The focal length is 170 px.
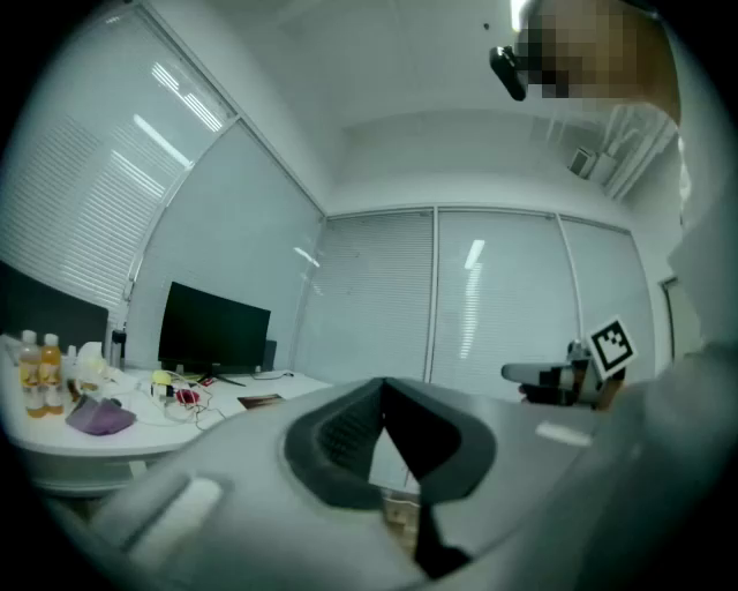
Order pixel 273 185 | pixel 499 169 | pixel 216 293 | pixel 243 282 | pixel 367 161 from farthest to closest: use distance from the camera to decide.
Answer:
pixel 367 161 → pixel 499 169 → pixel 273 185 → pixel 243 282 → pixel 216 293

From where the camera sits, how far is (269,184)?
1.05 m

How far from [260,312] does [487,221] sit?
1832 millimetres

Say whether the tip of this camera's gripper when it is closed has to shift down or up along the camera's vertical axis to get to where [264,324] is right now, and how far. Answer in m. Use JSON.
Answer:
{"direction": "down", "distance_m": 0.138}

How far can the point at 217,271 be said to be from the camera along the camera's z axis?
2.626 feet

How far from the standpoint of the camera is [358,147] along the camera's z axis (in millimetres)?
1968

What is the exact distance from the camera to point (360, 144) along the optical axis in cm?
196.8

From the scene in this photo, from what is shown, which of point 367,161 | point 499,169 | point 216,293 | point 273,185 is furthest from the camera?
point 367,161

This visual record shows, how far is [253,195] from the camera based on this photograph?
37.41 inches

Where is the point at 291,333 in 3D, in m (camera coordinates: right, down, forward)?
(-0.725, 0.335, 1.412)

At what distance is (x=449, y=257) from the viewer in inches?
50.09

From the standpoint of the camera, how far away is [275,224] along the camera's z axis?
1169mm

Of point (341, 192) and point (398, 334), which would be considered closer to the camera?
point (398, 334)

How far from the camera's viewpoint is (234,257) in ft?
2.95

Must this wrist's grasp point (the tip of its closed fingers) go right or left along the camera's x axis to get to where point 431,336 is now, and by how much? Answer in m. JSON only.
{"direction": "right", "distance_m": 0.386}

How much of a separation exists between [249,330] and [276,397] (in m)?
0.41

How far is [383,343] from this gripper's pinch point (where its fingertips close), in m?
1.17

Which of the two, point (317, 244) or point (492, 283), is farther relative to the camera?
point (317, 244)

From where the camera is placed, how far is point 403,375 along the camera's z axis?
1.13 meters

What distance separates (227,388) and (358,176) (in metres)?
2.24

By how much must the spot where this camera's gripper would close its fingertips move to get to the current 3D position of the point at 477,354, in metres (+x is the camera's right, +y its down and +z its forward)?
(0.685, 0.352, 0.924)

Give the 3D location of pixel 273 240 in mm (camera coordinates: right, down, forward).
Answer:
(-762, -409, 1181)

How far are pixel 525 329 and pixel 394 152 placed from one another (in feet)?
7.31

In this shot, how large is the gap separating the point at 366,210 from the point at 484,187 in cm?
115.7

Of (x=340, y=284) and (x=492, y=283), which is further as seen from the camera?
(x=340, y=284)

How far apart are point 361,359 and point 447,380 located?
62.6cm

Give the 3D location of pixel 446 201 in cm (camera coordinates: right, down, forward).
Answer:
(64.9, -83.9, 139.1)
